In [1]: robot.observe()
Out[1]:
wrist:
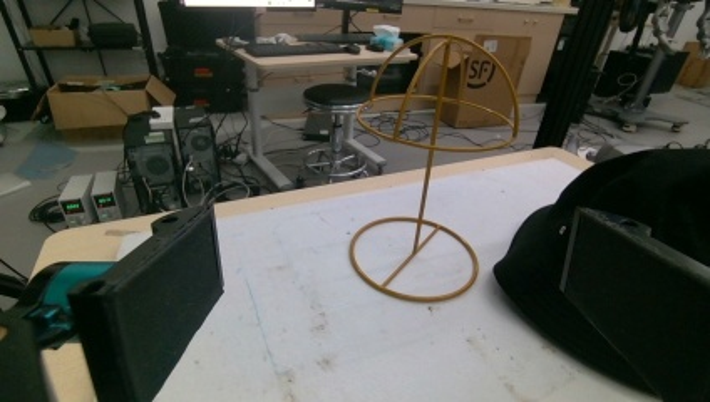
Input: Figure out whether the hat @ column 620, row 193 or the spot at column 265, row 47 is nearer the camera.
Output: The hat @ column 620, row 193
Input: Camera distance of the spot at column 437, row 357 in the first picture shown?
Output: Around 13.3 in
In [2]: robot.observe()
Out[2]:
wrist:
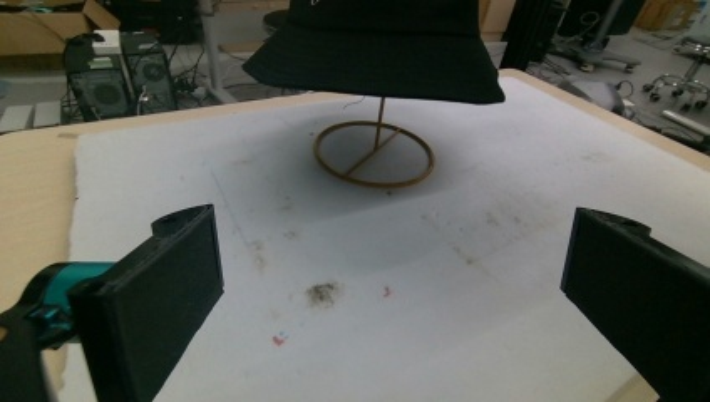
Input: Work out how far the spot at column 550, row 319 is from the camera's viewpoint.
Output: Around 12.1 in
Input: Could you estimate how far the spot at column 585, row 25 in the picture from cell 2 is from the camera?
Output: Around 127.1 in
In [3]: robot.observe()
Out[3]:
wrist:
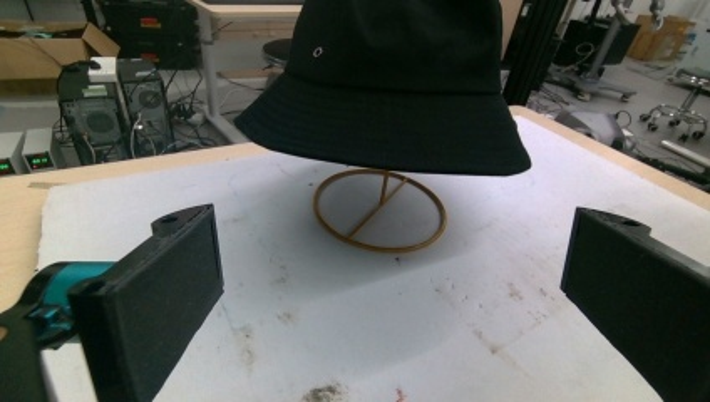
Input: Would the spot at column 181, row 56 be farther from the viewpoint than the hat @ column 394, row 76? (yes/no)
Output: Yes
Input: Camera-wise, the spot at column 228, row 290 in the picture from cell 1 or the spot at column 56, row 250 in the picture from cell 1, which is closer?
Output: The spot at column 228, row 290 in the picture from cell 1
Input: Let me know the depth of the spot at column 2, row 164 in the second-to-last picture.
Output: Around 16.5 in
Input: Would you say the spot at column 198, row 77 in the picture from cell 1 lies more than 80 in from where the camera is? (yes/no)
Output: Yes
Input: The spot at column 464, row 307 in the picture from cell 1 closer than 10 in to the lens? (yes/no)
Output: No
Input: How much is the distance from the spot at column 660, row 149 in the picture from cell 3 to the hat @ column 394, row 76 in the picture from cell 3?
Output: Around 114.1 in
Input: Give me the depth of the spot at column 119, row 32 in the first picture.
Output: Around 96.5 in
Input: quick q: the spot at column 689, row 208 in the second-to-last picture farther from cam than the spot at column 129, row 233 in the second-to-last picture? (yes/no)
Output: Yes
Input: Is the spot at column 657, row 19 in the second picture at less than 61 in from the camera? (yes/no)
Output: No
